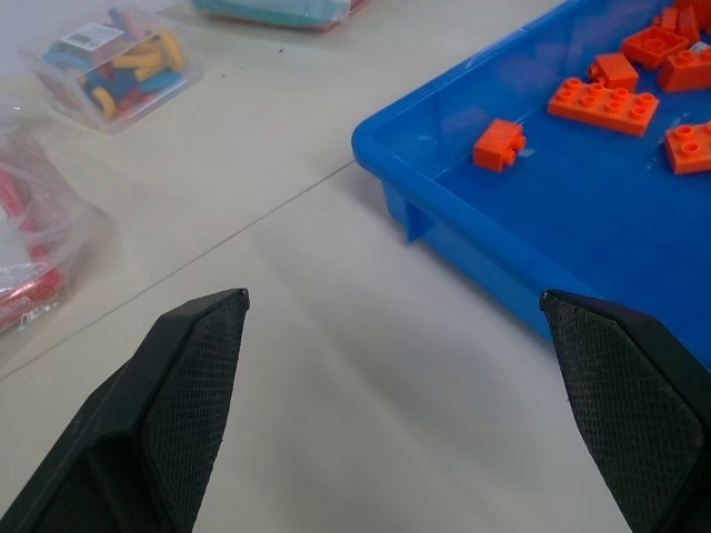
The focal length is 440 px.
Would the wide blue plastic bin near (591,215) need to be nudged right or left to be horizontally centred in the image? Left
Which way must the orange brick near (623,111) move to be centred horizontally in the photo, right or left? Left
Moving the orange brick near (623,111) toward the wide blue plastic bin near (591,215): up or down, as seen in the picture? Down
